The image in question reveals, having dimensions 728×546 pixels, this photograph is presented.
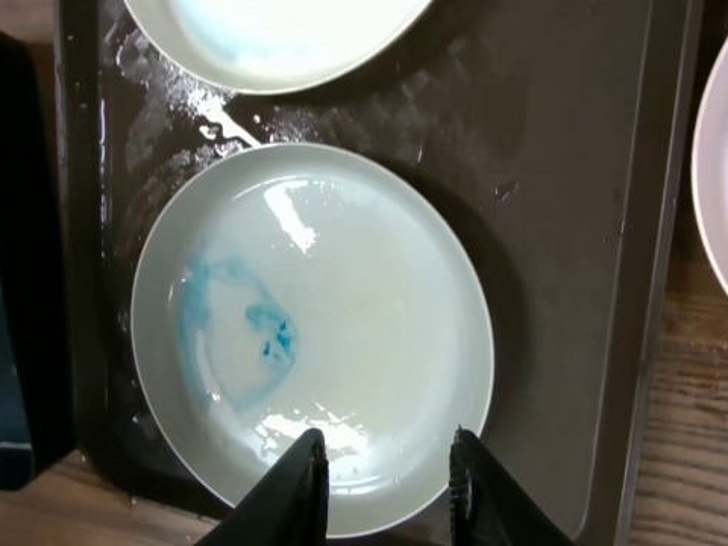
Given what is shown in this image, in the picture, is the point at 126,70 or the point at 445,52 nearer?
the point at 445,52

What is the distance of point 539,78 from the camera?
0.198 meters

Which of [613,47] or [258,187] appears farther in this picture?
[258,187]

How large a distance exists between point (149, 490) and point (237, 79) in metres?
0.238

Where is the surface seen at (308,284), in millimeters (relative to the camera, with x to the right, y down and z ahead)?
(-27, 6, 243)

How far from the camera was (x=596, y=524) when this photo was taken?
0.686 feet

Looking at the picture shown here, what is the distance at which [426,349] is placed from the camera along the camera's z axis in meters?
0.224

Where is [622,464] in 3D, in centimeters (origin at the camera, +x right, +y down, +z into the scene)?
(11.0, 8.1, 20.2)

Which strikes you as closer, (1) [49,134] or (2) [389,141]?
(2) [389,141]

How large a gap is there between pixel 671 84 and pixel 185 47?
21.9 cm

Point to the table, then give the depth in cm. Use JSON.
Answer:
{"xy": [666, 454], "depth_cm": 19.7}

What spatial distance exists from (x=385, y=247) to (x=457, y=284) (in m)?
0.037

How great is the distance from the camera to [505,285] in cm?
21.2

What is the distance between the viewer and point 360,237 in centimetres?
23.0

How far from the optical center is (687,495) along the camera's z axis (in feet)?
0.642

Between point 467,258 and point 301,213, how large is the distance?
84mm

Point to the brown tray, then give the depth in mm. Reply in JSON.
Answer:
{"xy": [560, 228], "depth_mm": 201}

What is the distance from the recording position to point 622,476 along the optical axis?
0.201m

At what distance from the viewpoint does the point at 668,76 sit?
0.181 m
